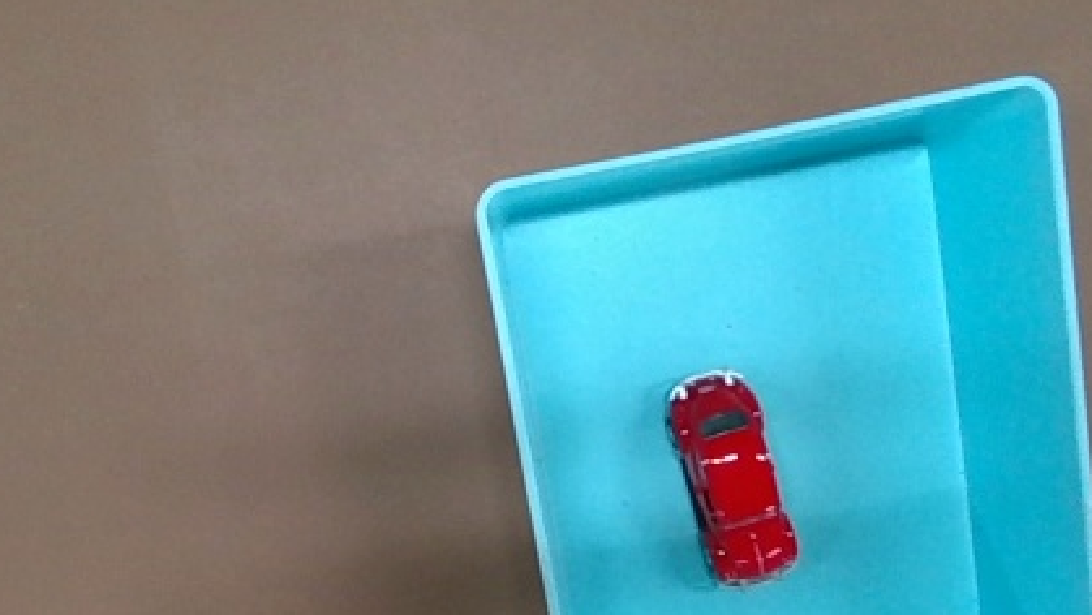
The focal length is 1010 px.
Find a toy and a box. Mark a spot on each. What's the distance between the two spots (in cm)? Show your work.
Toy: pixel (733, 475), depth ≈ 50.2 cm
Box: pixel (1020, 407), depth ≈ 47.0 cm
Offset in the image plane ≈ 13.0 cm
Depth offset = 50.2 − 47.0 = 3.2 cm
Total distance = √(offset in the image plane² + depth offset²) = √(13.0² + 3.2²) = 13.4 cm
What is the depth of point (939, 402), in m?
0.53
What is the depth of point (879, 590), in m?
0.55
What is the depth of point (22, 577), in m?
0.57
